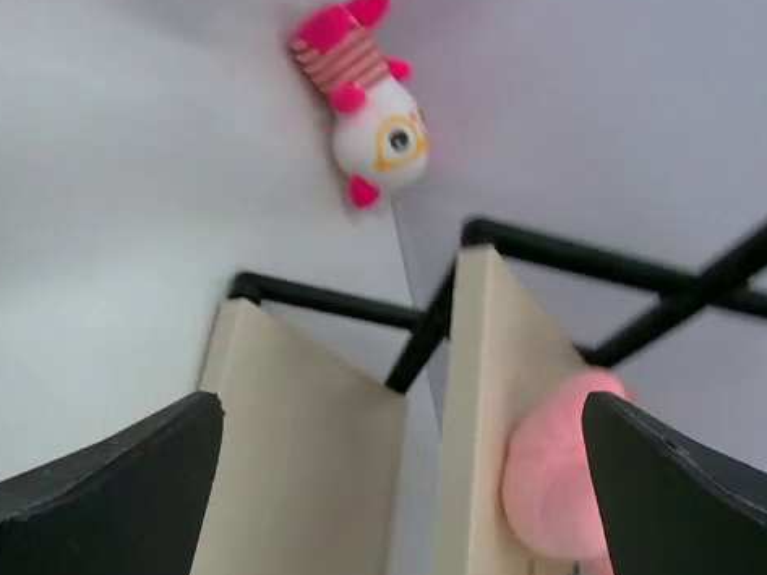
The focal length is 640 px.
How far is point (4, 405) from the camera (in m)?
0.35
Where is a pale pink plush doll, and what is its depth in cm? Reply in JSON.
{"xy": [552, 509], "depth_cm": 30.4}
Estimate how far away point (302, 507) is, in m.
0.51
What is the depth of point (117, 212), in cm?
42.4
